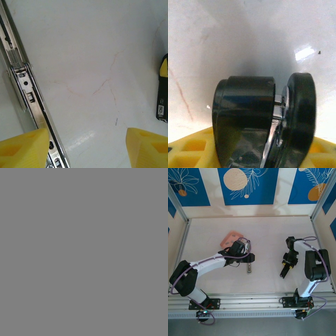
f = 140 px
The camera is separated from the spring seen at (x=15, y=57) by 14 centimetres.
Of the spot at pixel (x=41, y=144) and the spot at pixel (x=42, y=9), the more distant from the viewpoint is the spot at pixel (x=42, y=9).
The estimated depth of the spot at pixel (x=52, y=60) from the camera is 18 centimetres.
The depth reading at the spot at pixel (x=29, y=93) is 14 centimetres.
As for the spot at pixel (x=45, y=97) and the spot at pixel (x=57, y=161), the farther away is the spot at pixel (x=45, y=97).
